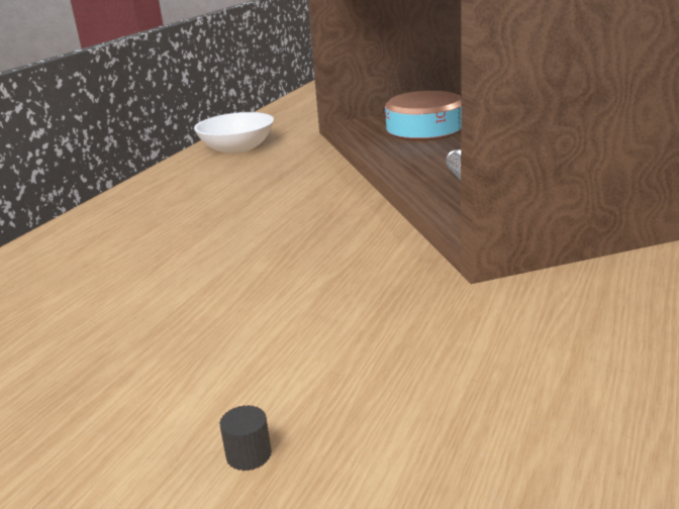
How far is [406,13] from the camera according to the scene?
2.699ft

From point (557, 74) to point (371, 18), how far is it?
407mm

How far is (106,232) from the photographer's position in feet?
2.09

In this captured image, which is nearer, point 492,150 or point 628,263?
point 492,150

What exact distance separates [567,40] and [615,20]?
0.113ft

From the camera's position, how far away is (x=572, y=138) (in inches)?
18.73

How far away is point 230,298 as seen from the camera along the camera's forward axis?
50.9 centimetres

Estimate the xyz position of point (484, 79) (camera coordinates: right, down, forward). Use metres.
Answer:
(0.090, -0.109, 0.440)

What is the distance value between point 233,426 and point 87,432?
0.316 feet

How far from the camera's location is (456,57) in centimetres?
86.2

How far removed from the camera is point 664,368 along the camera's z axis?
401 mm

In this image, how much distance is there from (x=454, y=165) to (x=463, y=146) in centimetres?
15.6

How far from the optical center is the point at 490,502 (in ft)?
1.05

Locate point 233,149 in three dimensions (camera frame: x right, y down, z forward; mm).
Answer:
(-122, -121, 808)

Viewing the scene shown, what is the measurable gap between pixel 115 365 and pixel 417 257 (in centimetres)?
23.8

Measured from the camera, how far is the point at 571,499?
12.58 inches

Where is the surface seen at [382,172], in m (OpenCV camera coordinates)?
(0.041, -0.079, 0.677)

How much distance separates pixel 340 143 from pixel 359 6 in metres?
0.16

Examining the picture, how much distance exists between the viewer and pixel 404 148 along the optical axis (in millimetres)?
735
